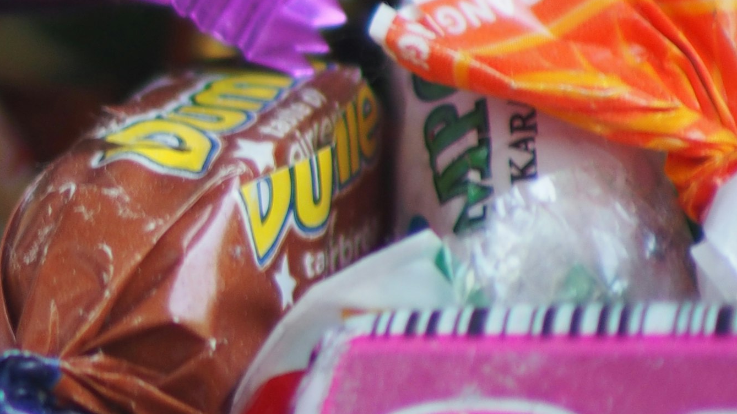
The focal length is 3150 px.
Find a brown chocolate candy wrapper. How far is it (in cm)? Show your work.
Location: (184, 245)
Edge pixels: (58, 384), (358, 76)
Size in the image = sqrt((358 - 58)**2 + (384 - 76)**2) = 430 px
Real size ~ 2.9 cm
Depth = focal length * real size / size in the image = 3150 * 2.9 / 430 = 21.2 cm
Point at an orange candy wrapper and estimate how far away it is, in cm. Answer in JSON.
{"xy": [612, 31], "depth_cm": 21.7}
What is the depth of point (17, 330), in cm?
21.4
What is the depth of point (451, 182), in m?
0.219
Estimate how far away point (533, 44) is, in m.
0.215
